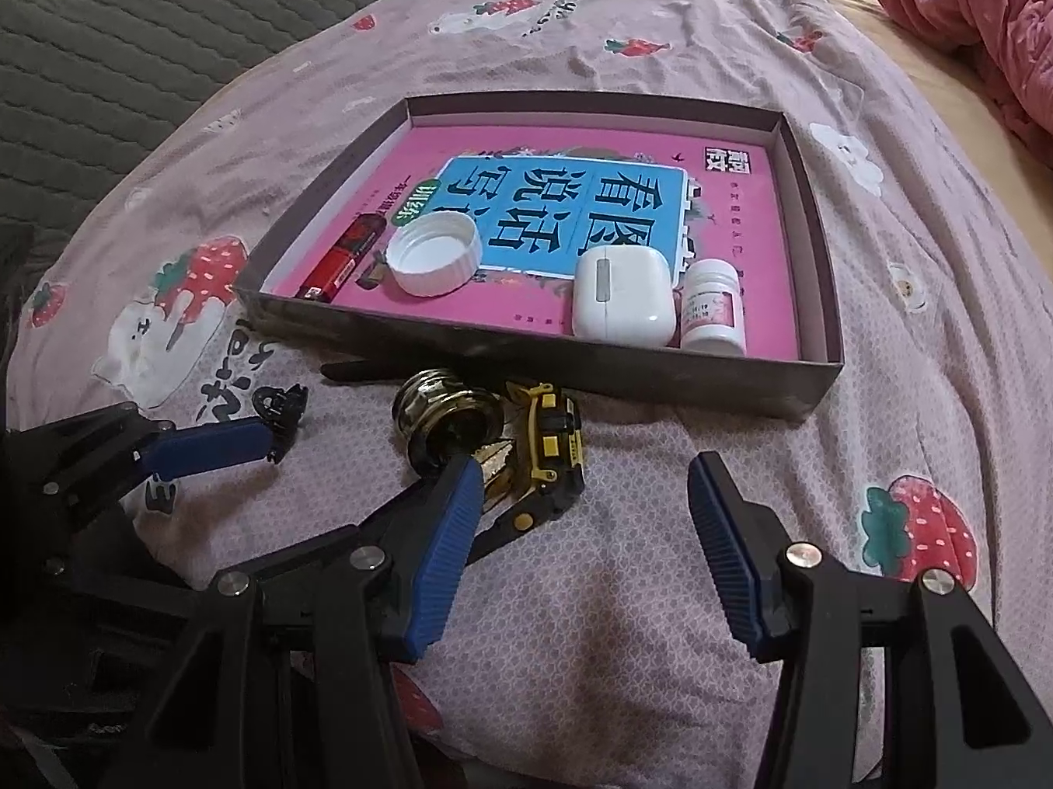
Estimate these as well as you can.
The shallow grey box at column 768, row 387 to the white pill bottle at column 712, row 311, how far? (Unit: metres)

0.038

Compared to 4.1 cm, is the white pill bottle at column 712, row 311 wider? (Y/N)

N

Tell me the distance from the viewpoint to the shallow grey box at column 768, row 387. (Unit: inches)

7.1

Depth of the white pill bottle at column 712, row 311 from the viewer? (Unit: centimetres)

18.7

